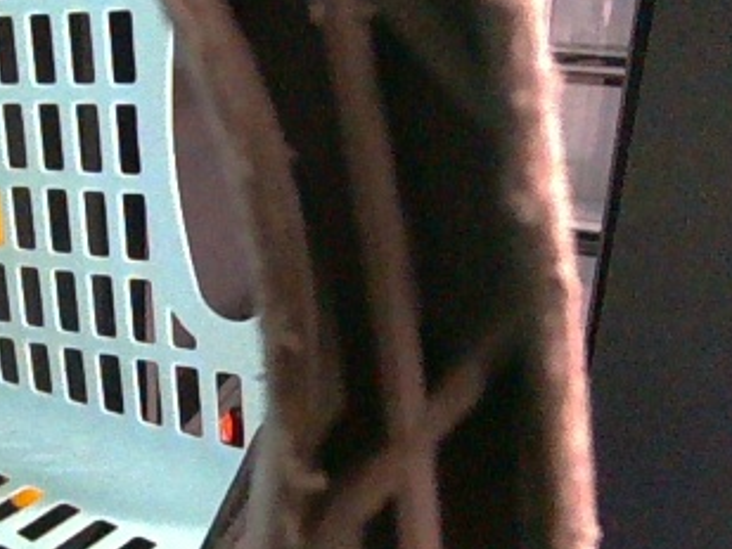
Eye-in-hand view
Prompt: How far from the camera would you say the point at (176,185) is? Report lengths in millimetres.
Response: Looks like 285mm.

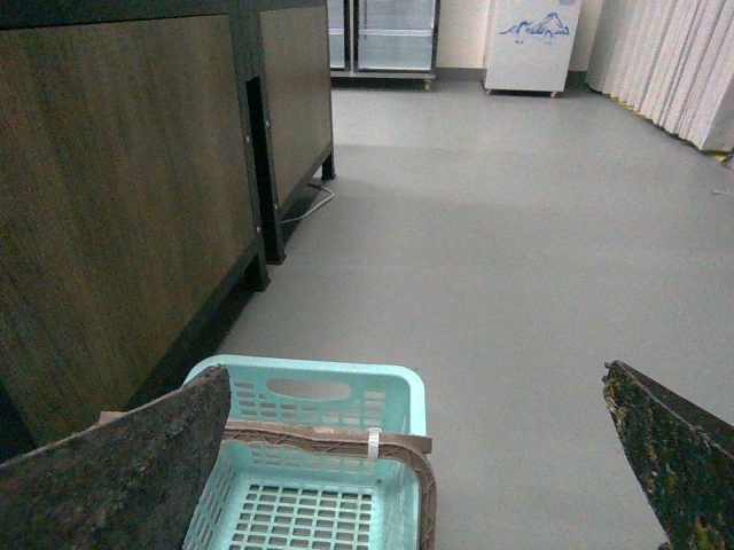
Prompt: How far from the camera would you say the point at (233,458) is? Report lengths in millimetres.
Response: Looks like 599mm.

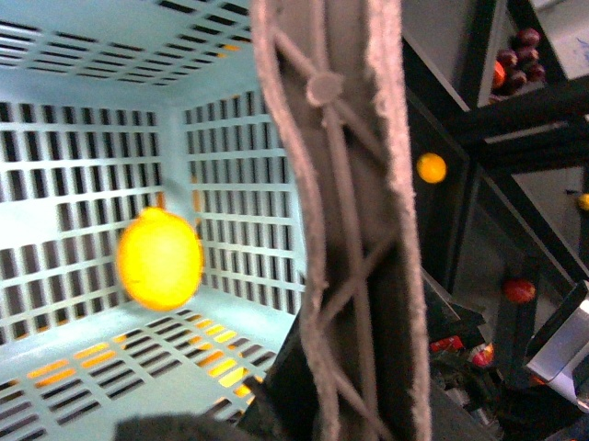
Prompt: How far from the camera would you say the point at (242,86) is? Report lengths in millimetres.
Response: Looks like 265mm.

